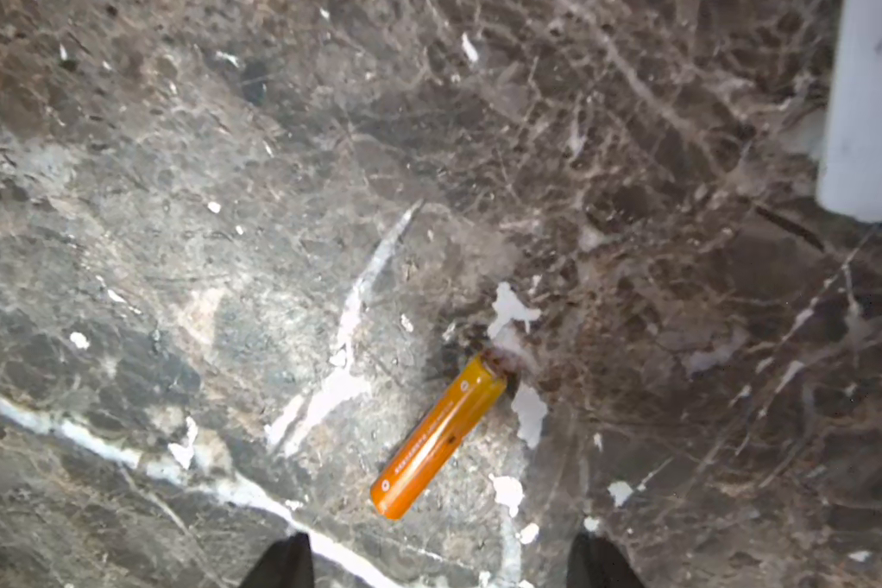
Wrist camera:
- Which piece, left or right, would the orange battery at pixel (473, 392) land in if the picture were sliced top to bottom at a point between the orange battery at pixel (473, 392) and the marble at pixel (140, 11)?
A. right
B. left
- A
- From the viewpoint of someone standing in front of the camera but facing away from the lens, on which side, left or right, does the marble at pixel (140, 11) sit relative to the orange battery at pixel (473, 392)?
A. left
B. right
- A
